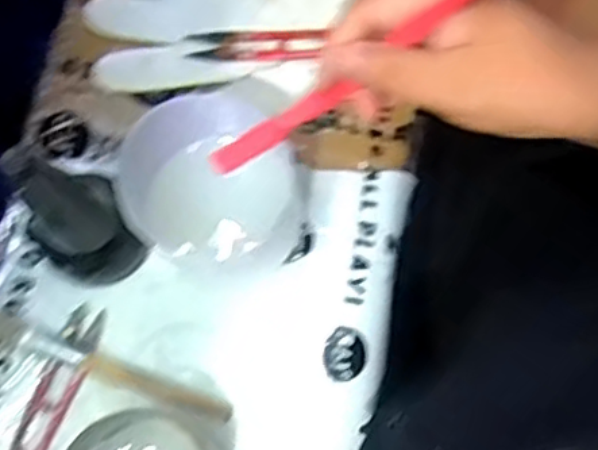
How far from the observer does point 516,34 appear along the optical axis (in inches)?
13.08

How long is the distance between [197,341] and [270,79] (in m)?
0.18

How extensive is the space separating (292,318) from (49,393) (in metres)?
0.15

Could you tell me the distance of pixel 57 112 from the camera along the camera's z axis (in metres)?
0.54

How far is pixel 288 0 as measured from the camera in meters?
0.55

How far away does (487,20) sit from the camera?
33.5cm

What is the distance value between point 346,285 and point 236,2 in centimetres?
21.1

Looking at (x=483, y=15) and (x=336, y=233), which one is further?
(x=336, y=233)

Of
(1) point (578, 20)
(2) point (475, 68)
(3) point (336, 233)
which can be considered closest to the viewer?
(2) point (475, 68)

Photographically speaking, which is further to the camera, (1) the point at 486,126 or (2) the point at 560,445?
(1) the point at 486,126

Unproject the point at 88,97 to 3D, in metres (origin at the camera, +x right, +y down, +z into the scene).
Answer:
(-0.140, -0.085, 0.548)

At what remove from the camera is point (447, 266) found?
60.8 cm

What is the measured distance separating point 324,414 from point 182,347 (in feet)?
0.32

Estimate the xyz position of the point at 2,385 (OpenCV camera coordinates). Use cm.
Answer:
(-17.8, 9.8, 49.1)

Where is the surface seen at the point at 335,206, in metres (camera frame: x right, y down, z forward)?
(0.025, -0.012, 0.516)

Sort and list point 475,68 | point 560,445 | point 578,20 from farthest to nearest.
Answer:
point 578,20
point 475,68
point 560,445

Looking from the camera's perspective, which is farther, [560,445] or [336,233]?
[336,233]

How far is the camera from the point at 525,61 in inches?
13.00

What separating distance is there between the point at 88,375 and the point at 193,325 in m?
0.07

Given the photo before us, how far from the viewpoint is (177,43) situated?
1.813 feet

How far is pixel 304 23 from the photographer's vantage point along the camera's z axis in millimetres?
540

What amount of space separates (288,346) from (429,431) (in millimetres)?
147

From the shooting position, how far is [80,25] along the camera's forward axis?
557 millimetres
